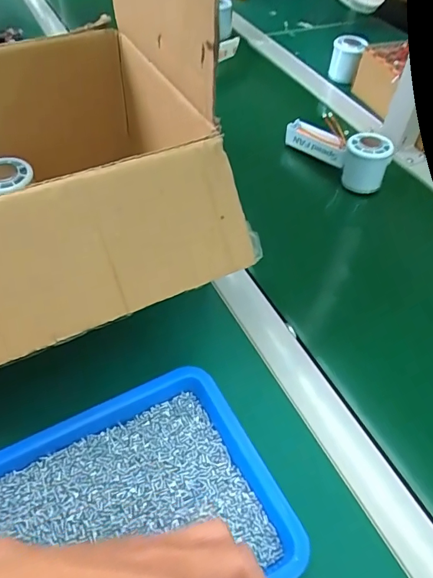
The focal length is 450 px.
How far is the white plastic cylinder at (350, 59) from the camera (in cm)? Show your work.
Edges: (354, 35), (334, 82)
True size ≈ 8.8 cm
Size in the image = √((354 − 334)² + (82 − 35)²) = 51 px
Depth = focal length × true size ÷ size in the image = 450 × 8.8 ÷ 51 = 77.6 cm
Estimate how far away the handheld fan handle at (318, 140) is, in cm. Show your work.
Edges: (286, 129), (344, 155)
True size ≈ 8.9 cm
Size in the image = √((344 − 286)² + (155 − 129)²) = 64 px
Depth = focal length × true size ÷ size in the image = 450 × 8.9 ÷ 64 = 62.6 cm
